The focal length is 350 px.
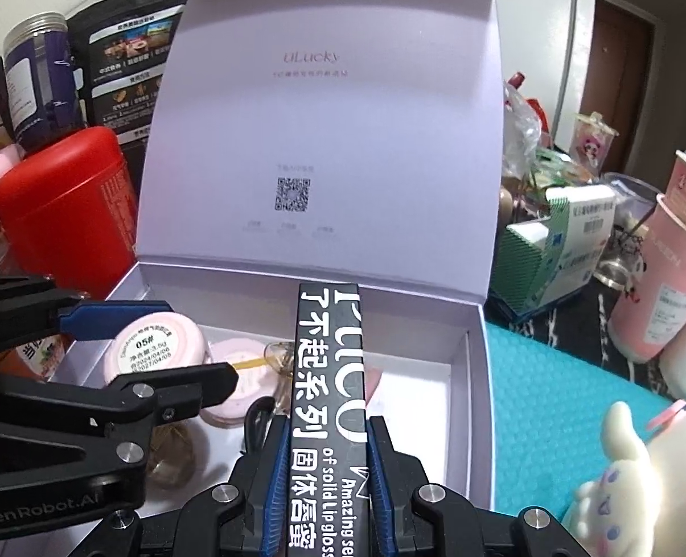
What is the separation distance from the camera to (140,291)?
0.699 ft

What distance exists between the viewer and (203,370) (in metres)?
0.117

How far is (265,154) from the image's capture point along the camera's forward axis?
0.189m

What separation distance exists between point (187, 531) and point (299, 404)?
5.9 cm

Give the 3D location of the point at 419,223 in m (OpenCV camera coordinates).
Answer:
(0.040, -0.029, 0.178)

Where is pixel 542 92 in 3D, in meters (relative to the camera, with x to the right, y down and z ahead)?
(0.455, -0.448, 0.631)

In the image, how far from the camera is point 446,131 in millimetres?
172

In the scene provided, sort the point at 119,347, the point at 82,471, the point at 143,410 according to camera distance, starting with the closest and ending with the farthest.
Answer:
the point at 82,471 → the point at 143,410 → the point at 119,347

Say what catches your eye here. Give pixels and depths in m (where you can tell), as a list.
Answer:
- jar (34,82)
- long black lip-gloss carton (327,412): 0.107 m
- round pink compact (153,349): 0.125 m
- pale lilac gift box (472,378): 0.161 m
- red canister (68,218): 0.160 m
- teal mat (552,400): 0.190 m

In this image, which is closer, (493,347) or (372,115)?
(372,115)

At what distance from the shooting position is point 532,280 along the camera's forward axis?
23.0cm

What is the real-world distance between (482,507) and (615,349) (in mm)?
235

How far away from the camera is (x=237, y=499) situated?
0.068 m

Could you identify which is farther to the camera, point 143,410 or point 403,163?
point 403,163

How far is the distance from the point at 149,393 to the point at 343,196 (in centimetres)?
13.5

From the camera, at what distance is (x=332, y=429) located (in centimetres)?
10.3

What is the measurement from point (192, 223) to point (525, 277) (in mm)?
230

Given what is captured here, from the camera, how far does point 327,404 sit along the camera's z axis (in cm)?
11.0
